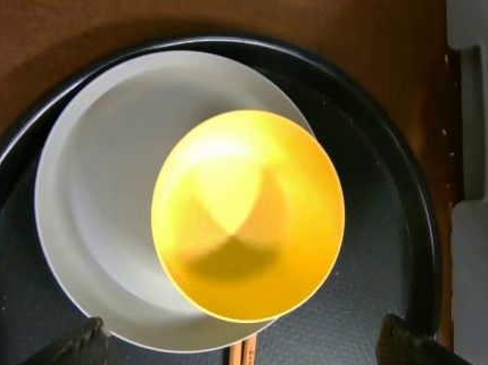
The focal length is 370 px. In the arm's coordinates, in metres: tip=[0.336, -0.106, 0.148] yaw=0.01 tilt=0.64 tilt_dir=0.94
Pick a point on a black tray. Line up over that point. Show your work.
Black tray: pixel (6, 310)
Where the gripper would land: (145, 266)
Gap right in the picture ~ -0.076 m
Gap up in the picture ~ -0.022 m
Picture right, in the arm's axes = (cos(yaw), sin(yaw)) = (cos(0.01), sin(0.01)) = (1.000, 0.010)
Picture up, in the arm's axes = (-sin(yaw), cos(yaw)) = (-0.010, 1.000)
Move = gap right * picture right + gap up * picture up = -0.076 * (1.000, 0.010) + (-0.022) * (-0.010, 1.000) = (-0.076, -0.023) m
Target = tip + move = (0.336, -0.106) + (-0.076, -0.023) = (0.260, -0.129) m
Distance to move = sqrt((-0.076)**2 + (-0.023)**2) = 0.079 m
Lined up before the move (within 0.02 m)? 0.079 >= 0.02, so no
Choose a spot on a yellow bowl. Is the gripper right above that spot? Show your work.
Yellow bowl: pixel (248, 212)
Where the gripper would land: (145, 266)
Gap right in the picture ~ 0.068 m
Gap up in the picture ~ 0.036 m
Picture right, in the arm's axes = (cos(yaw), sin(yaw)) = (cos(0.01), sin(0.01)) = (1.000, 0.010)
Picture up, in the arm's axes = (-sin(yaw), cos(yaw)) = (-0.010, 1.000)
Move = gap right * picture right + gap up * picture up = 0.068 * (1.000, 0.010) + 0.036 * (-0.010, 1.000) = (0.068, 0.037) m
Target = tip + move = (0.336, -0.106) + (0.068, 0.037) = (0.404, -0.069) m
Distance to move = sqrt(0.068**2 + 0.037**2) = 0.077 m
Lined up (within 0.02 m)? 0.077 >= 0.02, so no
